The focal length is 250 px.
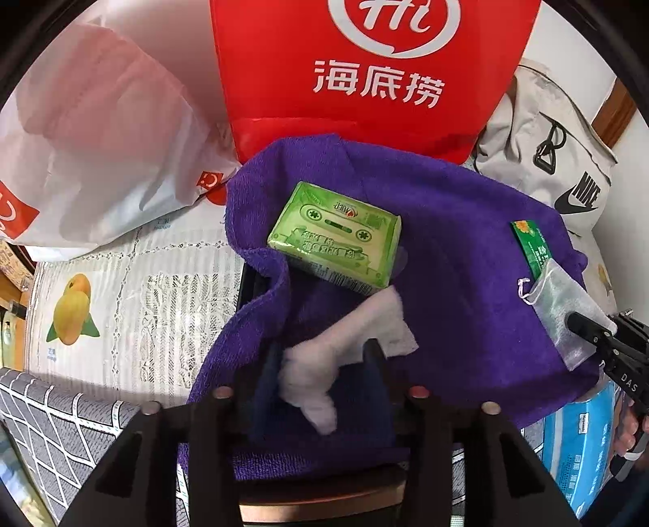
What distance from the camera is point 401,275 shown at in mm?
166

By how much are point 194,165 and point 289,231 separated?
0.109 m

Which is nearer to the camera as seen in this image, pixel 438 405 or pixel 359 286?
pixel 438 405

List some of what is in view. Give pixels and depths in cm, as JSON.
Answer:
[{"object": "red bag", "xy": [365, 73], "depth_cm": 12.4}, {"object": "green tissue pack", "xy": [336, 235], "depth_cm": 14.5}, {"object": "purple towel", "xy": [466, 251], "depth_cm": 18.4}, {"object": "crumpled white tissue", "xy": [324, 377], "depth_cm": 11.1}]

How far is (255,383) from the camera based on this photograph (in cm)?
8.5

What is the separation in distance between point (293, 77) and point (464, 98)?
13.3 cm

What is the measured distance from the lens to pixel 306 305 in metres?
0.152

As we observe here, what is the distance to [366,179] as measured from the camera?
0.189 meters

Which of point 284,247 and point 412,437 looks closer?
point 412,437

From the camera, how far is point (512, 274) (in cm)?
18.1

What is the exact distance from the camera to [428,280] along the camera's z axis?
16.7 cm

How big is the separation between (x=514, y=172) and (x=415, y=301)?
201 mm

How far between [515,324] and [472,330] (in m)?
0.055

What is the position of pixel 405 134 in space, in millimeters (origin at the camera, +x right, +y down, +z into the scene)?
(71, -123, 173)

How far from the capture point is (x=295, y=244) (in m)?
0.140

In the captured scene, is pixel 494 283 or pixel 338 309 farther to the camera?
pixel 494 283

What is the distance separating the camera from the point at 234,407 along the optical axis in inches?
2.84

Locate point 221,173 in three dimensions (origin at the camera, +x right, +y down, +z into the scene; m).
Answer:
(-0.086, -0.094, 0.191)
